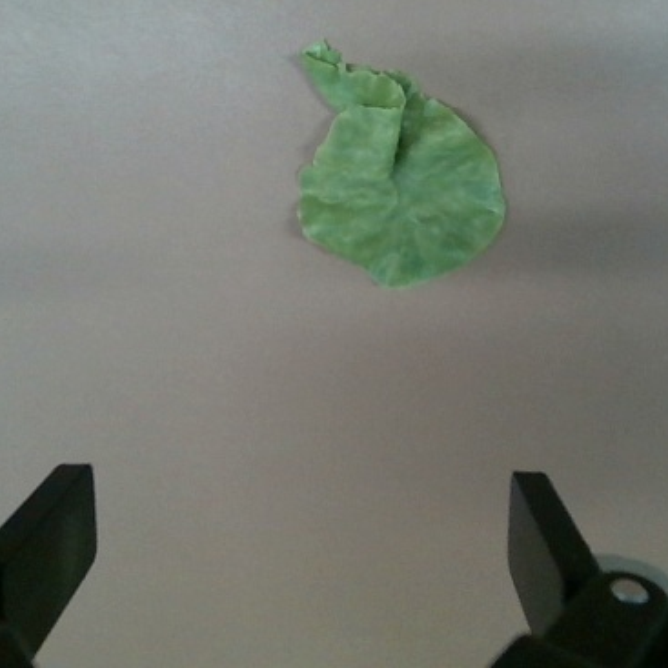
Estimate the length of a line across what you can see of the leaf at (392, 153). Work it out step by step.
True size ≈ 10.0 cm
Opposite edges: (332, 250), (427, 99)
Size in pixels = √((427 - 332)² + (250 - 99)²) = 178 px
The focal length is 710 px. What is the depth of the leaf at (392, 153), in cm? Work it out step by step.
Depth = focal length · true size / size in pixels = 710 · 10.0 / 178 = 39.9 cm
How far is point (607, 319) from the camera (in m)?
0.42
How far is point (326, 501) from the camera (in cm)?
45.3
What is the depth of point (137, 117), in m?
0.39
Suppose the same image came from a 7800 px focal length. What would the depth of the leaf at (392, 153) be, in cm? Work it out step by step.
Depth = focal length · true size / size in pixels = 7800 · 10.0 / 178 = 438.2 cm
